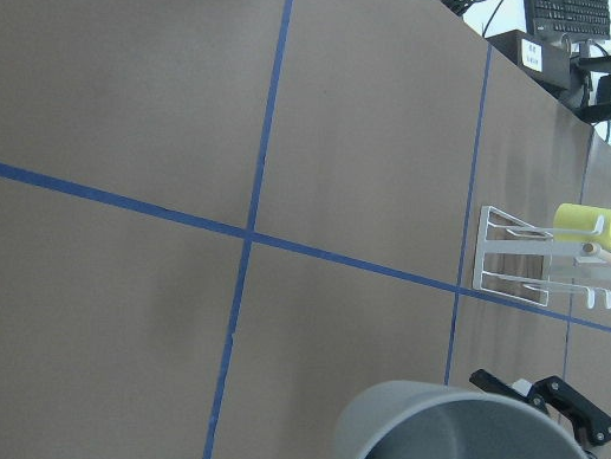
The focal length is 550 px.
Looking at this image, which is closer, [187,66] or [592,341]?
[187,66]

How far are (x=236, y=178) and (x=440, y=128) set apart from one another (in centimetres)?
36.5

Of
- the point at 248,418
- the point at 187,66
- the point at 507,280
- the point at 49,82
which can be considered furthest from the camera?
the point at 507,280

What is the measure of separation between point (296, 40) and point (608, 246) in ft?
1.822

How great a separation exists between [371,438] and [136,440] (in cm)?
33.5

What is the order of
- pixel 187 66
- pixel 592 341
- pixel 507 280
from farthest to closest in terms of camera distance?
pixel 592 341
pixel 507 280
pixel 187 66

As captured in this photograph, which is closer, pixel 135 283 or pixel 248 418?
pixel 135 283

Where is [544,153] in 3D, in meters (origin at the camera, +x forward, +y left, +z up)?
(1.009, -0.435, 0.139)

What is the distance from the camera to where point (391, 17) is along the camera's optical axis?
0.717 meters

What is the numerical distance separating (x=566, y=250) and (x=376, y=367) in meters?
0.310

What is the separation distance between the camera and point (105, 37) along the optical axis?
0.464 m

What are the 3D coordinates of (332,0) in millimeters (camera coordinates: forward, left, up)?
(645, -32, 267)

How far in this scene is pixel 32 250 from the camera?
42.4 centimetres

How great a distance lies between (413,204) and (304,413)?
0.312 metres

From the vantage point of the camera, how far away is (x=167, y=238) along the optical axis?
502 millimetres

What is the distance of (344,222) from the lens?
0.658 metres

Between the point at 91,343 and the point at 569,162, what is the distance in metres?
0.958

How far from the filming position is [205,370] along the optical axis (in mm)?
528

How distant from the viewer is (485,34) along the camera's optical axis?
3.474ft

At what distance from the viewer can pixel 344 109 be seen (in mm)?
658

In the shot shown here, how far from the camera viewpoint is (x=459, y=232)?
2.699 feet

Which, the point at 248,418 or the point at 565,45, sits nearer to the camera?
the point at 248,418

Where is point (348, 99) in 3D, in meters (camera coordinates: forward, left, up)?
(0.662, -0.051, 0.155)
